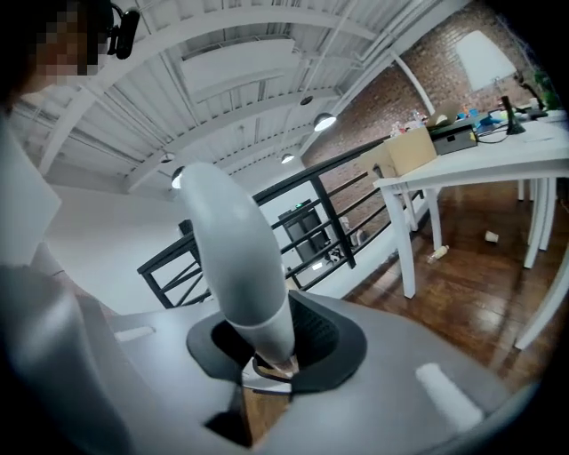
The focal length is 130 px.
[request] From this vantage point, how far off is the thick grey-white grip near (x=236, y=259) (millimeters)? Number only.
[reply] 57
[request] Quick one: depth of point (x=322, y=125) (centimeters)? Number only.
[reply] 247.0
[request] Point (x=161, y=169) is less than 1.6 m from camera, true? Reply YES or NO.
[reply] NO
